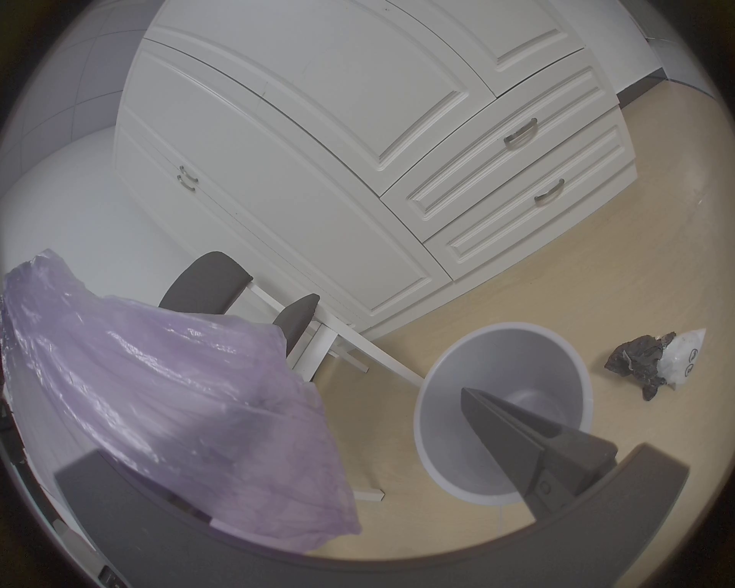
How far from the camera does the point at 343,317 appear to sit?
864mm

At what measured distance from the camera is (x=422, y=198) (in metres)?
0.49

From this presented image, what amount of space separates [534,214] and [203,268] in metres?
1.04

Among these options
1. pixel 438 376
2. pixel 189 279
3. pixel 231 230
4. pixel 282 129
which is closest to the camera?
pixel 438 376

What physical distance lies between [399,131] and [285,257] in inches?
21.58

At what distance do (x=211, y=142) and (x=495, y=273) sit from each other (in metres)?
1.04

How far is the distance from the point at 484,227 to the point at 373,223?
1.057 feet

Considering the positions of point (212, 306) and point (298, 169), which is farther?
point (212, 306)

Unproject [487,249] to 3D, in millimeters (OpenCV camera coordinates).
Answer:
(368, -140, 542)

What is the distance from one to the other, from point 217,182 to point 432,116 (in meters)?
0.69

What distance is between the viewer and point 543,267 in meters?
0.47

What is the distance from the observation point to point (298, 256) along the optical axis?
26.94 inches

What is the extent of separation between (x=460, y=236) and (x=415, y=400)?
509 mm

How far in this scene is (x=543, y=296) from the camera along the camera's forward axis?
42.4cm

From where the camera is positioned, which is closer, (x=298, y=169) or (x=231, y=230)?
(x=298, y=169)

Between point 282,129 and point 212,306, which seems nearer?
point 282,129

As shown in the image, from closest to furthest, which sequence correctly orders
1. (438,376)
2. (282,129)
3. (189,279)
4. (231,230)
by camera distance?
1. (438,376)
2. (282,129)
3. (189,279)
4. (231,230)

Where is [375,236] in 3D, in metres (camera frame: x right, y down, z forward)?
(0.025, -0.179, 0.587)

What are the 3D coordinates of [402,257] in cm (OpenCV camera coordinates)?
(11.3, -12.1, 62.0)

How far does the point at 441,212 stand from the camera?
502 mm

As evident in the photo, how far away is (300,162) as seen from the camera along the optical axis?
470 mm

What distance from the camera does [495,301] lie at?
21.79 inches

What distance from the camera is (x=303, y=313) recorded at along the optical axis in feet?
1.14
